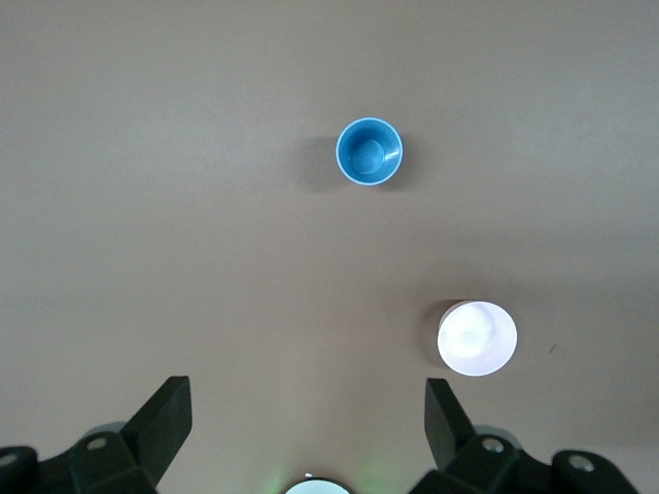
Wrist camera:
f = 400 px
For point <586, 79> and point <159, 438>, which is farther from the camera? Tell me briefly.

Point <586, 79> sits farther back.

Between point <461, 66> and point <314, 378>, how far is it in centimetres? Tell me briefly.

Estimated: 53.2 cm.

Does point <114, 340> lie beyond 30 cm of the camera? Return a boolean.

true

Give the 3D distance separating point <342, 377> and point <114, 340>. Give it in centimetres. Tell me briefly.

They're about 38.4 cm apart.

How far away from the viewer does point <158, 461> sit in centimetres? Tell me briefly.

Its depth is about 12.5 cm.

How far is point <342, 377> from where the picture was taken in centimetres? Tell me briefly.

The depth is 65.7 cm.

What depth does the camera see point <461, 66> at in centimetres? Tell me briefly.

Its depth is about 57.5 cm.

